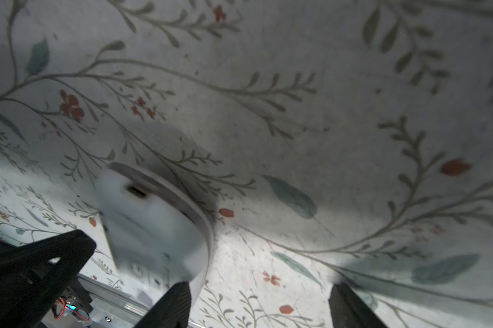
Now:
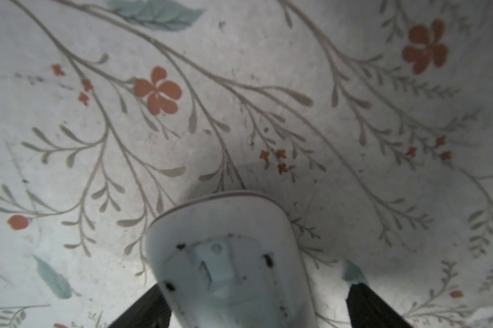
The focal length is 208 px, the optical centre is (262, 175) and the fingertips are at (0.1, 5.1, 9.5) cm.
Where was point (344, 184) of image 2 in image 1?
[196, 96]
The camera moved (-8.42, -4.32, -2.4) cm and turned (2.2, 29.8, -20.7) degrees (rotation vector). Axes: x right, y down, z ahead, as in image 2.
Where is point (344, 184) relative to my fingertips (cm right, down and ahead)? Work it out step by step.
In image 1: (196, 96)
Lens distortion: small
Corrected for the turn = (196, 96) rotated by (-2.2, -29.8, 20.7) degrees = (92, 33)
Shift in x = 92 - 344 = -252 px
Pixels from centre = 92 - 262 = -170 px
Depth = (focal length * move right - pixels from centre * move ahead) / shift = (208 * (-8.42) - (-170) * (-2.4)) / (-252) = (-1751.36 - 408) / (-252) = -2159.36 / (-252) = 8.6 cm
Right of the camera = (x - centre x) * depth / focal length = (344 - 262) * 8.6 / 208 = 3.4 cm
Down from the camera = (y - centre y) * depth / focal length = (184 - 175) * 8.6 / 208 = 0.4 cm
Offset = (right, down, depth) - fingertips = (3.4, 0.4, 8.6) - (0.1, 5.1, 9.5) = (3.3, -4.7, -0.9) cm
Between the fingers? no
